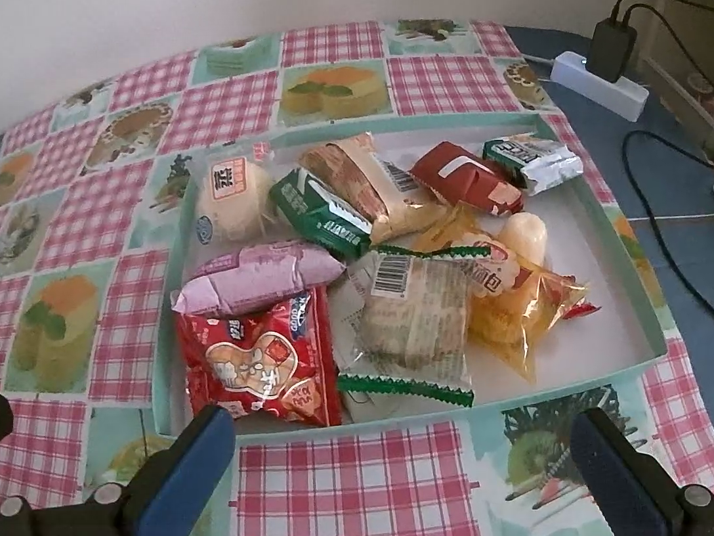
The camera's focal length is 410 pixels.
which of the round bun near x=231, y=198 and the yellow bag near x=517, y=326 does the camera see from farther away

the round bun

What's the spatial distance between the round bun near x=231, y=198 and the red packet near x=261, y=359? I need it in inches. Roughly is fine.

5 inches

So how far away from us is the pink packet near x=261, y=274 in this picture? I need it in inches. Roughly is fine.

8 inches

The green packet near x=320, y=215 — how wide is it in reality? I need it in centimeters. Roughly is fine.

3 centimeters

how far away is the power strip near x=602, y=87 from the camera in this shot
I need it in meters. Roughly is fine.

0.36 meters

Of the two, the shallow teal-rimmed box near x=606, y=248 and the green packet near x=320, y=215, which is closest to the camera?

the green packet

